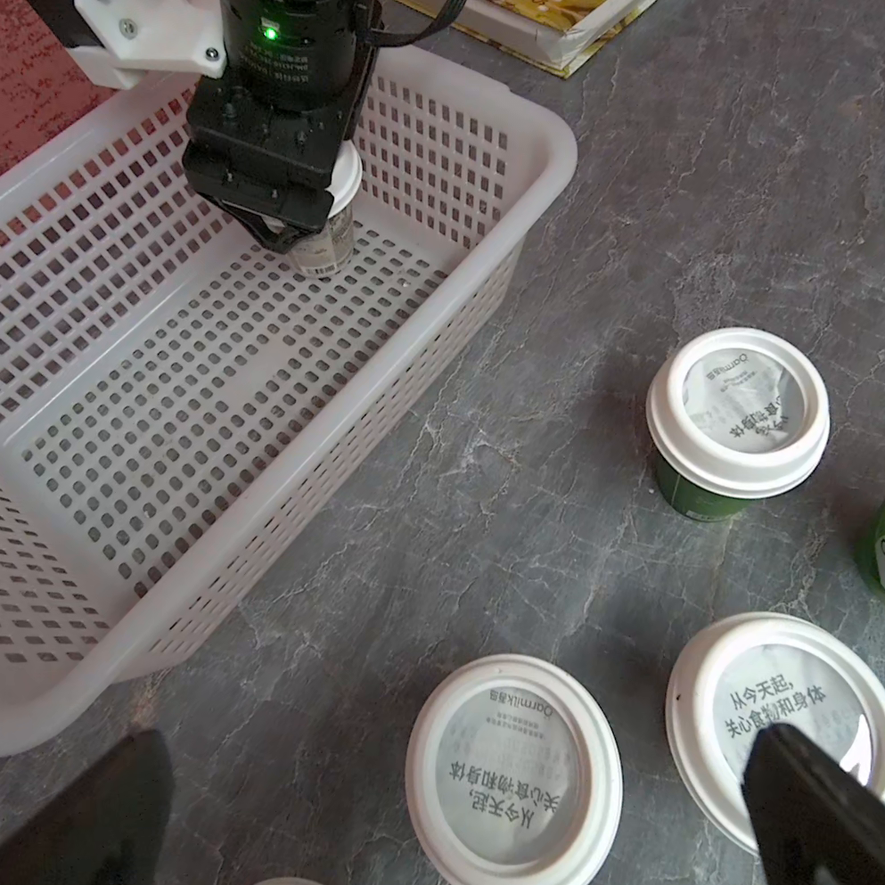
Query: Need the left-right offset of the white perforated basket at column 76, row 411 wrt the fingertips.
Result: 24.3cm to the left
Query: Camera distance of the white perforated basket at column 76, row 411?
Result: approx. 38.0cm
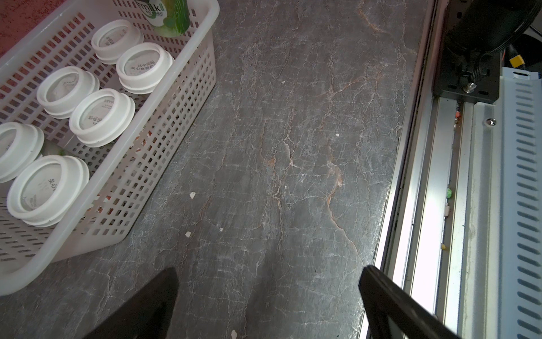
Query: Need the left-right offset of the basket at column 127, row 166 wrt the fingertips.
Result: 14.7cm to the left
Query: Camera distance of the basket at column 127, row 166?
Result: approx. 19.7cm
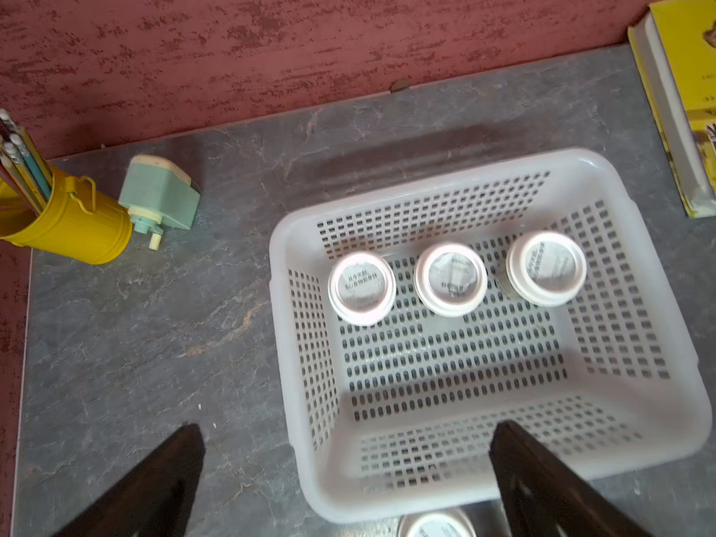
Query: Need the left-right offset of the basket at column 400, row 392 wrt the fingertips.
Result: 6.3cm to the right
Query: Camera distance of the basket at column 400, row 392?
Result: approx. 36.5cm
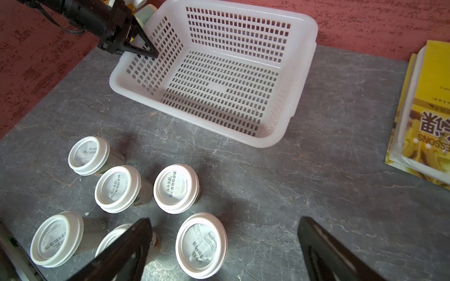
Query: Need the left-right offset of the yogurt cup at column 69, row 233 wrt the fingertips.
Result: 23.4cm to the left
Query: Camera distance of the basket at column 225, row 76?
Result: approx. 39.9cm
